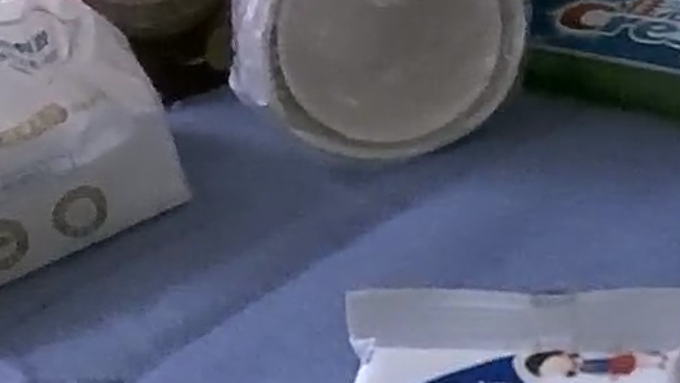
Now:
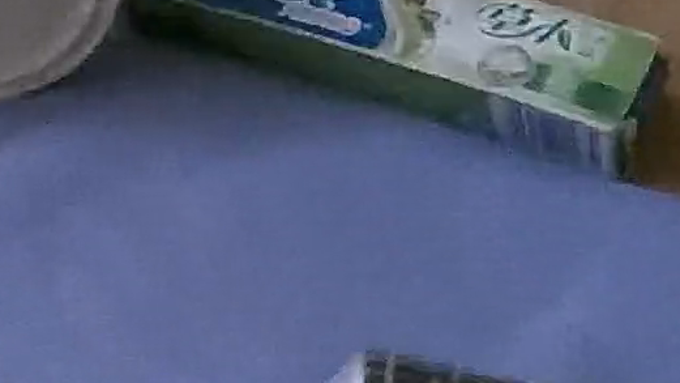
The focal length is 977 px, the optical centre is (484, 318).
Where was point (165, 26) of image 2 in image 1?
[546, 81]
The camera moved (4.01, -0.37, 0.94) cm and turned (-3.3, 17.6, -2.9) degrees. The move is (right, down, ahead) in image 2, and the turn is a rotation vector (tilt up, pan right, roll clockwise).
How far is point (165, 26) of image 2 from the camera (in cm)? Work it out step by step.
In image 1: (546, 81)
Lens distortion: too large to triangulate
Estimated depth ≈ 32.7 cm
